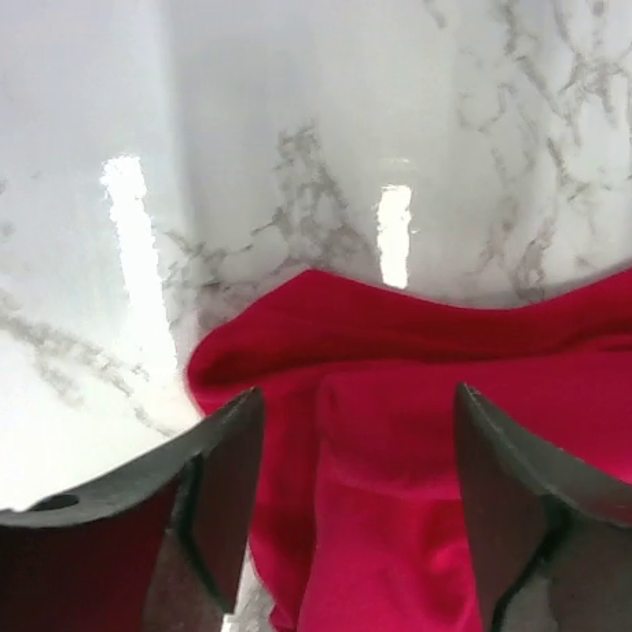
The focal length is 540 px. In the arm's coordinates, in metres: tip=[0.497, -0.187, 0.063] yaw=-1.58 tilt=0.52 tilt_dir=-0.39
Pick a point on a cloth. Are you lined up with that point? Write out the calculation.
Cloth: at (621, 370)
Going straight down, the gripper lands at: (348, 379)
Gap right in the image ≈ 0.091 m
Gap up in the image ≈ -0.005 m
Image right, in the arm's axes = (cos(yaw), sin(yaw)) = (cos(-1.58), sin(-1.58)) = (-0.009, -1.000)
Image up, in the arm's axes = (-sin(yaw), cos(yaw)) = (1.000, -0.009)
Move = gap right × image right + gap up × image up = 0.091 × (-0.009, -1.000) + (-0.005) × (1.000, -0.009) = (-0.006, -0.091) m
Target = tip + move = (0.497, -0.187) + (-0.006, -0.091) = (0.491, -0.278) m
Distance to move = √((-0.006)² + (-0.091)²) = 0.091 m
Lined up (within 0.02 m)? 0.091 ≥ 0.02, so no
